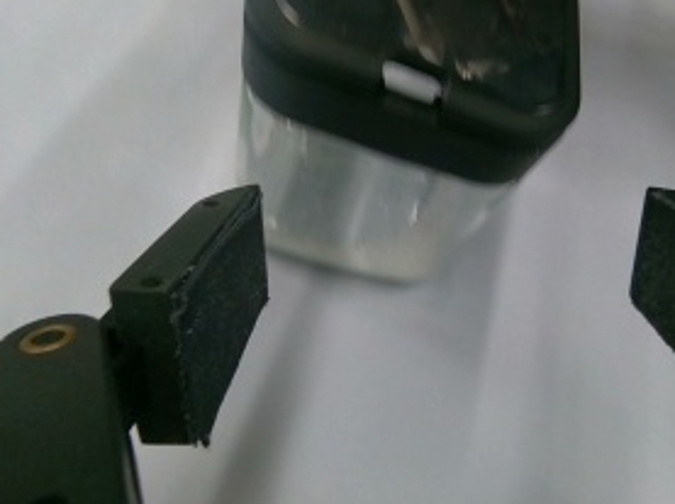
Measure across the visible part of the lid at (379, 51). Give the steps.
Real size ≈ 7.6 cm
Opposite edges: (244, 51), (578, 51)
Apparent size = 578 − 244 = 334 px
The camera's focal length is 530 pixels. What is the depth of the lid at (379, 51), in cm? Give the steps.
Distance from the camera = focal length × real size ÷ apparent size = 530 × 7.6 ÷ 334 = 12.1 cm
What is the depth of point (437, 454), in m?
0.155
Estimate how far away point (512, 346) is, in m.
0.179
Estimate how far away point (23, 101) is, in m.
0.170
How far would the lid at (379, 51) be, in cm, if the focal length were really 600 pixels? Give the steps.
Distance from the camera = focal length × real size ÷ apparent size = 600 × 7.6 ÷ 334 = 13.7 cm
